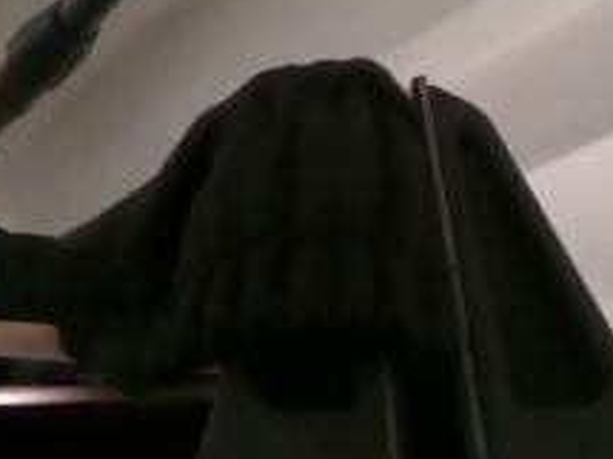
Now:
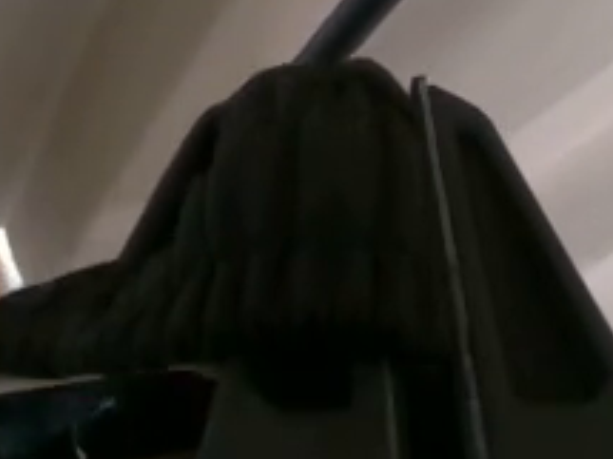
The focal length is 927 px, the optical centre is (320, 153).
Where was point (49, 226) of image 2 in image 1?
out of view
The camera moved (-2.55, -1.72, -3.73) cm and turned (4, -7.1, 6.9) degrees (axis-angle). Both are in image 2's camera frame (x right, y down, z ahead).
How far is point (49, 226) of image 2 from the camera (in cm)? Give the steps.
Match in image 1: out of view, so can't triangulate
Depth ≈ 109.1 cm
